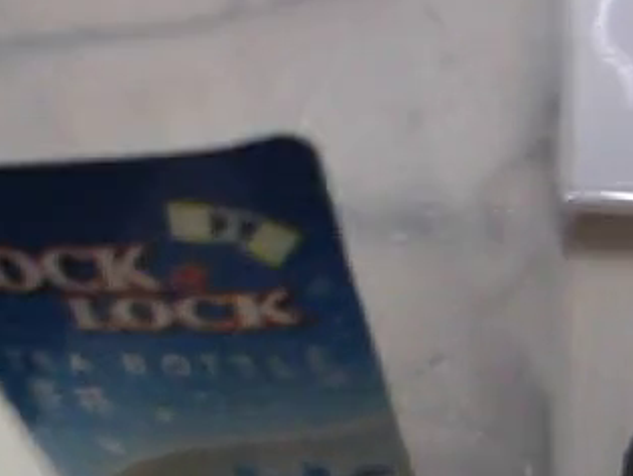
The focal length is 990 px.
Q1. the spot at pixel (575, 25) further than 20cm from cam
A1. Yes.

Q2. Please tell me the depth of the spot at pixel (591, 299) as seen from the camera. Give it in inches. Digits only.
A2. 8.1

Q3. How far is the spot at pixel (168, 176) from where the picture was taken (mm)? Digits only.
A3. 70

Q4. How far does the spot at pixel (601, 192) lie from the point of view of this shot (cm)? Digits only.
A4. 22.6

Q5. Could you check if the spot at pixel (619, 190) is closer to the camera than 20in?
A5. Yes.

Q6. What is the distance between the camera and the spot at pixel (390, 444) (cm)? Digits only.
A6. 8.7

